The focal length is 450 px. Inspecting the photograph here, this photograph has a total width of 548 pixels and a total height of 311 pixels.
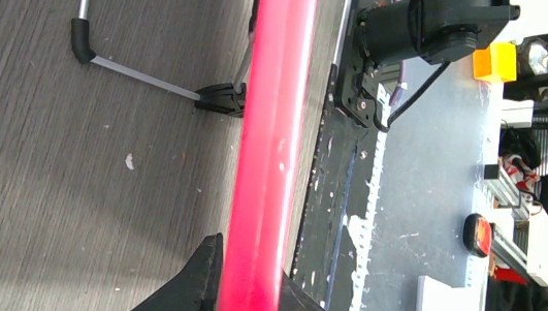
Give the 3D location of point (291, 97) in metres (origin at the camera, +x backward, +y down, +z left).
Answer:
(-0.064, -0.008, -0.002)

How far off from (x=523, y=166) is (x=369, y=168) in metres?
3.886

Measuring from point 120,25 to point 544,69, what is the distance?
349.9 centimetres

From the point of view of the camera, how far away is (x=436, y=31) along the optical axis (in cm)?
44.2

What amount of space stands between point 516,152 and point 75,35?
4.247m

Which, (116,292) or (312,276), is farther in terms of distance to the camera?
(312,276)

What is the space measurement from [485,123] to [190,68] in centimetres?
72.9

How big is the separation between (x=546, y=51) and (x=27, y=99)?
11.842 ft

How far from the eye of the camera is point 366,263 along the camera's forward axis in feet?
1.677

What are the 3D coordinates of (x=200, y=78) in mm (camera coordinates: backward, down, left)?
(-343, -58, 57)

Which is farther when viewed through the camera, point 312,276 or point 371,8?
point 371,8

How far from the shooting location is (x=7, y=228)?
0.226 metres

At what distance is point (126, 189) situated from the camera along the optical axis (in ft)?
0.933

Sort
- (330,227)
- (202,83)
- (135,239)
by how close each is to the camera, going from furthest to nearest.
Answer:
1. (330,227)
2. (202,83)
3. (135,239)

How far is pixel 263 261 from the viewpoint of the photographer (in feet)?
0.200

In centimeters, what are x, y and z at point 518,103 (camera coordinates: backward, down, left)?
(-356.7, -38.1, -184.4)

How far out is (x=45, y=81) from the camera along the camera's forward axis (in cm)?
25.0

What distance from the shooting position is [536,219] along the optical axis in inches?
40.15

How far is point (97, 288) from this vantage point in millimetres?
262

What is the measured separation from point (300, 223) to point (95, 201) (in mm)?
216

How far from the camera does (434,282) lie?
62.9 centimetres

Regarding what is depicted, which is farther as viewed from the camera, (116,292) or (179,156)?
(179,156)

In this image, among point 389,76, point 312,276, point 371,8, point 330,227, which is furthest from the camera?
point 389,76
